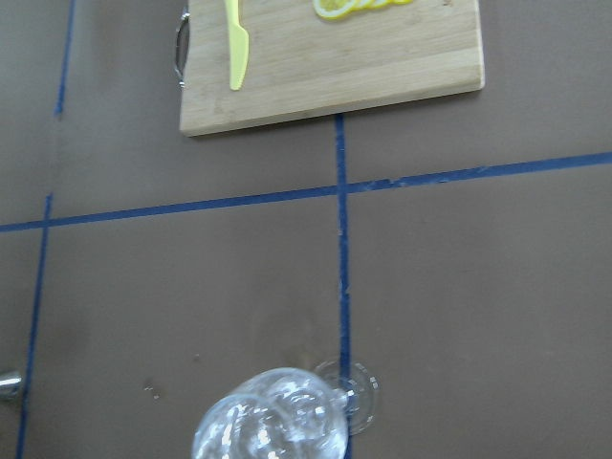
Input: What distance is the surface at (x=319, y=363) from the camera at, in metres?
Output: 0.425
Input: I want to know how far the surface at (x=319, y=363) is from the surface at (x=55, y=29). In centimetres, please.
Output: 61.5
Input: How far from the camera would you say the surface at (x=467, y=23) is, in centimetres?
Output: 42.4
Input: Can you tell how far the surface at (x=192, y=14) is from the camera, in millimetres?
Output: 543
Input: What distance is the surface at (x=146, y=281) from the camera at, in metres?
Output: 0.510
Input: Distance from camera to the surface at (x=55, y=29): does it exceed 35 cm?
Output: yes
